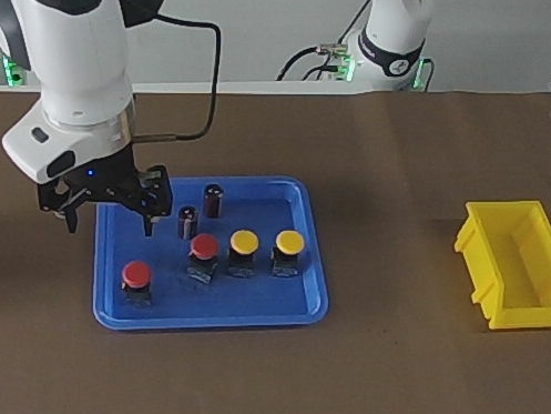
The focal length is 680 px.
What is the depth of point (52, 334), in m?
0.961
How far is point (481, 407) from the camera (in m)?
0.904
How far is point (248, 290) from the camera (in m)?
1.002
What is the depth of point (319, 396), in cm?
91.5
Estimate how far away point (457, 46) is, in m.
1.999
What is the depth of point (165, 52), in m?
1.967
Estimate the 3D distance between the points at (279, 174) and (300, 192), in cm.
4.5
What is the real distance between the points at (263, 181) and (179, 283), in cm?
22.8
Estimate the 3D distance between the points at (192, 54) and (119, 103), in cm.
141.6
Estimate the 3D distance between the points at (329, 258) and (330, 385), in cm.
20.1
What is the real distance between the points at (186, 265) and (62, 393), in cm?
25.9
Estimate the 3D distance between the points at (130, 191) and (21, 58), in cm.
19.3
